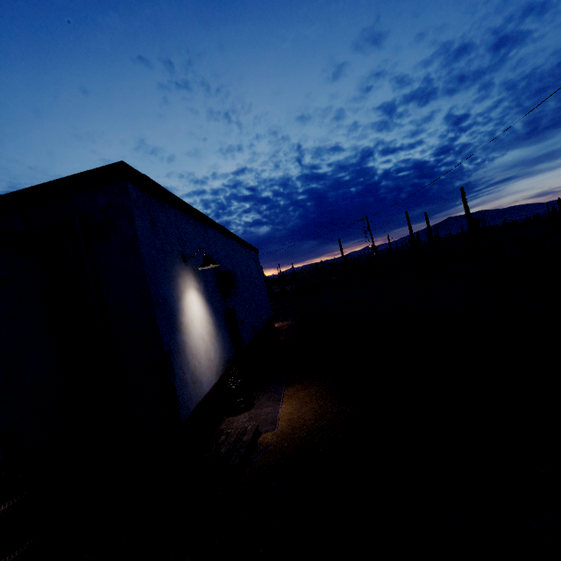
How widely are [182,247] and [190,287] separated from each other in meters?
0.92

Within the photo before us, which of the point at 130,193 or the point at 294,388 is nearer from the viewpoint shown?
the point at 130,193

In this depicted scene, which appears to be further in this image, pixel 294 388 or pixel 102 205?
pixel 294 388

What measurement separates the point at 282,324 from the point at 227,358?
1081cm

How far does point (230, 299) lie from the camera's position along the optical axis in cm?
909

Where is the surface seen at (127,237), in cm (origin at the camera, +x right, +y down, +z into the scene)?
(-246, -70, 451)

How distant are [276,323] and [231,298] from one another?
36.1ft

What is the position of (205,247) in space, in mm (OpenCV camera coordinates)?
(-2074, -910, 7762)

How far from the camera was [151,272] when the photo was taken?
4.65 metres

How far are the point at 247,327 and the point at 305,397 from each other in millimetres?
4584

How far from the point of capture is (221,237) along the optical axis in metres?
9.74

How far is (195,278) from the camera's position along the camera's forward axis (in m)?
6.48

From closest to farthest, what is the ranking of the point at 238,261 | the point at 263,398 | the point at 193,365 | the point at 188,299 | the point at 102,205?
the point at 102,205, the point at 193,365, the point at 188,299, the point at 263,398, the point at 238,261

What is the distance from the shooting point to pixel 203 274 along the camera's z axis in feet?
23.3

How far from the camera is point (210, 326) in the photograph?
675 centimetres

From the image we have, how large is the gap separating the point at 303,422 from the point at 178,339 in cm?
277

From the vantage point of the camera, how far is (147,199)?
5117 mm

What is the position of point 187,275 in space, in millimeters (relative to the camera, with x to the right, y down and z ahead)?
(-2019, -104, 6066)

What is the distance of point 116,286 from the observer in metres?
4.53

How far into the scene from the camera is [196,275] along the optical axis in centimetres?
662

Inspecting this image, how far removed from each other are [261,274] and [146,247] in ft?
41.7

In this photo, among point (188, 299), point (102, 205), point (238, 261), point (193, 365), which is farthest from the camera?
point (238, 261)
